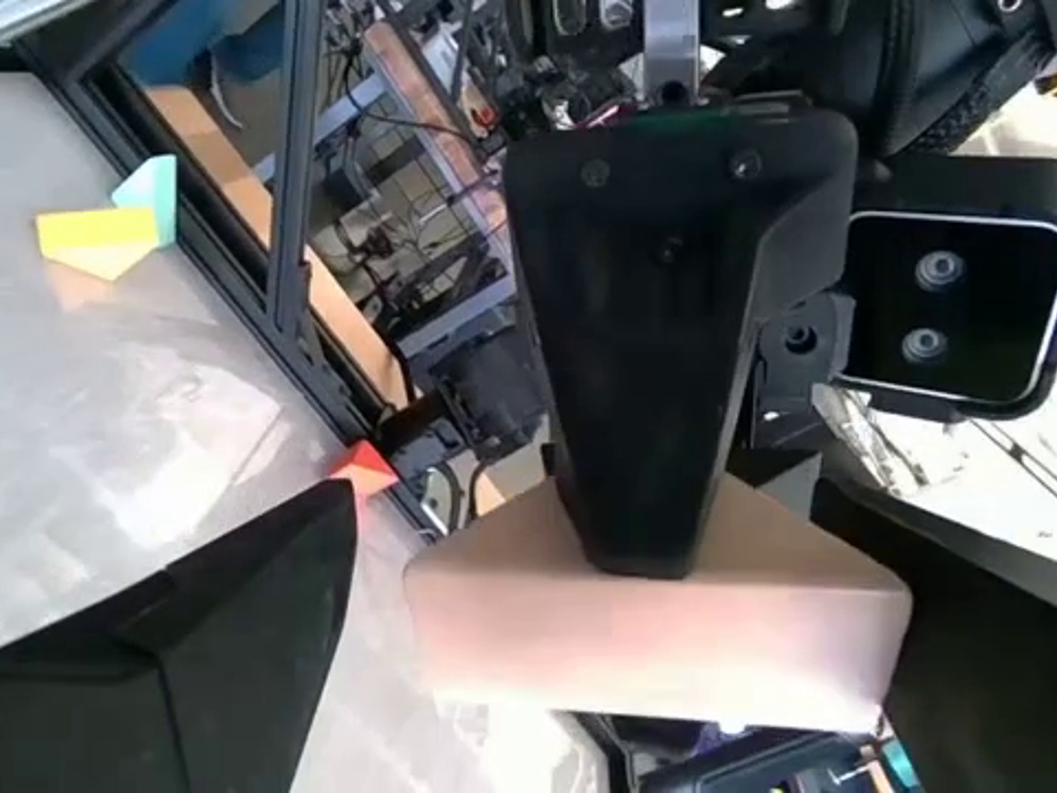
Query: Give your best guess for how wide the block located at 97,241 is.
A: 16 cm
B: 4 cm
C: 6 cm
D: 10 cm
Result: B
